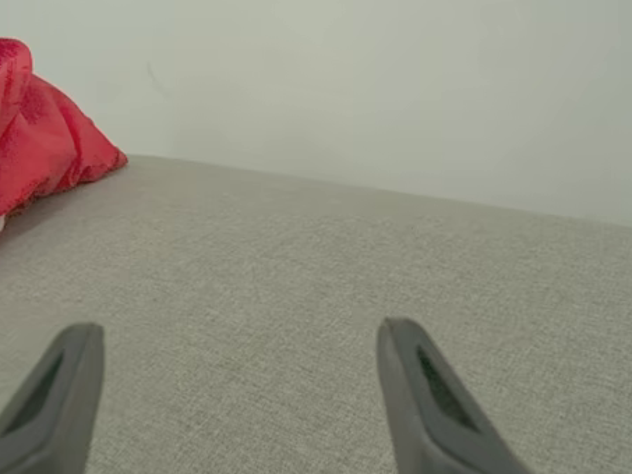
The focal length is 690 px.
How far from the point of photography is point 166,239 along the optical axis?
1.299 feet

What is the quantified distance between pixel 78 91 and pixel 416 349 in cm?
79.0

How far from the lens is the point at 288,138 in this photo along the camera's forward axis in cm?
67.2

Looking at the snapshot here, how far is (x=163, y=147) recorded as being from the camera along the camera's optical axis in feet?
2.51

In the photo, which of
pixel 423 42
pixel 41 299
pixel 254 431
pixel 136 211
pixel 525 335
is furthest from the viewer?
pixel 423 42

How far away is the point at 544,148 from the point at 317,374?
350mm

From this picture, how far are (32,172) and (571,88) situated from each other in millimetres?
385

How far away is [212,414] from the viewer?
0.827ft

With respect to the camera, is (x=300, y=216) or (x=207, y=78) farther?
(x=207, y=78)

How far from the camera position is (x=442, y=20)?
1.798 feet

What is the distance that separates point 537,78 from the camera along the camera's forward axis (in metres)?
0.53

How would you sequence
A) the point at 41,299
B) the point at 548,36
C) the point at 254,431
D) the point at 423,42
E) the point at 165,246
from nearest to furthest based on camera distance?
the point at 254,431 < the point at 41,299 < the point at 165,246 < the point at 548,36 < the point at 423,42

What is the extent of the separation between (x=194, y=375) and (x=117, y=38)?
0.56 m

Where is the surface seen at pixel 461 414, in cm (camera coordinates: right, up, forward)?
(1.9, -2.3, 9.0)

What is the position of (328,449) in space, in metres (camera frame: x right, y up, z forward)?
(0.004, -0.073, 0.233)

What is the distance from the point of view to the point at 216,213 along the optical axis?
425mm

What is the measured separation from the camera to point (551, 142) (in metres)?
0.54

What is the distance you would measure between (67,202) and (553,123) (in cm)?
36.3

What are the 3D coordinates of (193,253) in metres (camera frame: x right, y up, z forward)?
(-0.068, -0.009, 0.374)

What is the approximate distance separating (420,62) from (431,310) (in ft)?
1.05

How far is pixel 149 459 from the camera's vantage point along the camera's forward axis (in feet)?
0.78

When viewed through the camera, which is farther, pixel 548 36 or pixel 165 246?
pixel 548 36

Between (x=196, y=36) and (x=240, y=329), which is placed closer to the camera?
(x=240, y=329)
